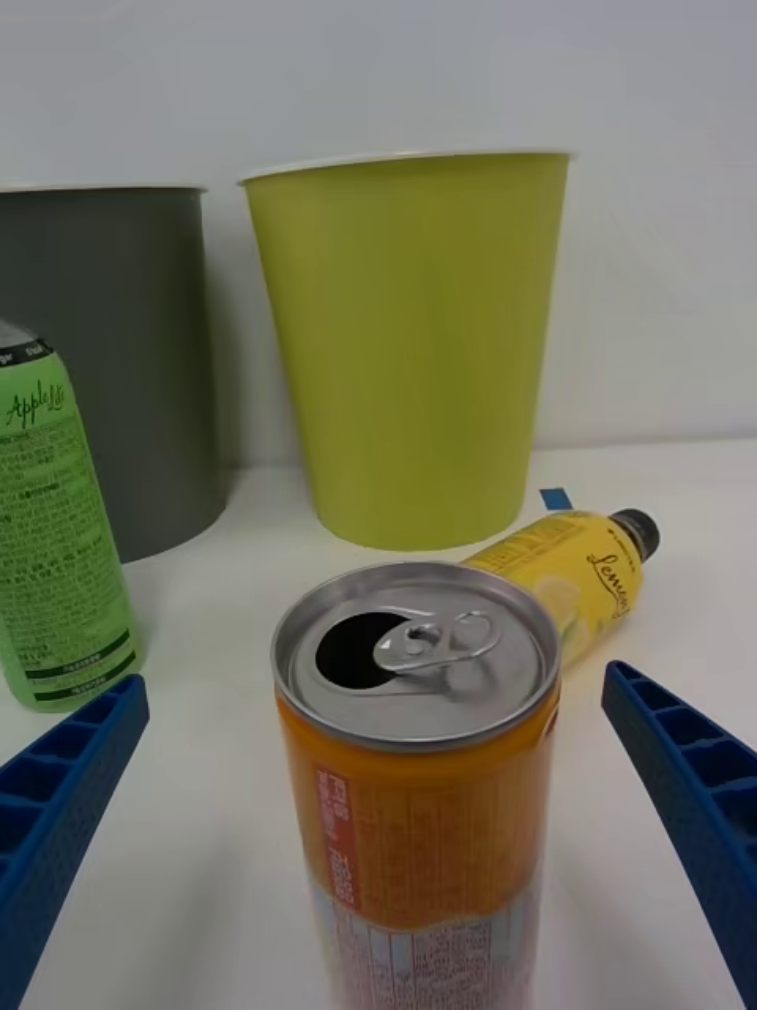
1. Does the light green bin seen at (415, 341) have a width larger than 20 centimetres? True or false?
False
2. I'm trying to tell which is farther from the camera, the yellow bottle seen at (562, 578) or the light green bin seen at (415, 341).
The light green bin
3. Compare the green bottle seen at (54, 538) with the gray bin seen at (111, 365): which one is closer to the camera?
The green bottle
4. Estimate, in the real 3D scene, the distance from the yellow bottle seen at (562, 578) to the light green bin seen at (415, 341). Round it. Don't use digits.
Fifteen centimetres
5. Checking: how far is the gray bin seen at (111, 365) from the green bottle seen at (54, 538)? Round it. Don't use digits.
Fourteen centimetres
